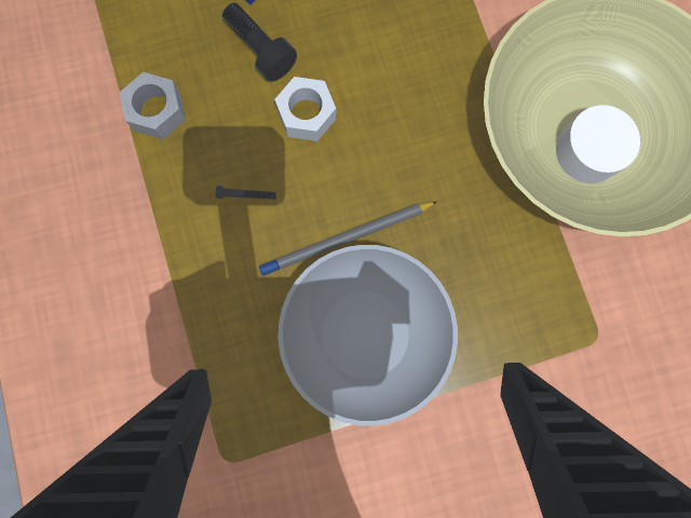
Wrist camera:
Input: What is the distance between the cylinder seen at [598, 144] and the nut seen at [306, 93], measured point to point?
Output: 210 millimeters
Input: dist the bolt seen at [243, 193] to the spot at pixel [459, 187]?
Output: 158 millimeters
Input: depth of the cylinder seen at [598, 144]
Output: 406 millimeters
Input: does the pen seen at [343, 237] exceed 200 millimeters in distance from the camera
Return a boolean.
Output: true
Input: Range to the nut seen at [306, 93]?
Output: 429 millimeters
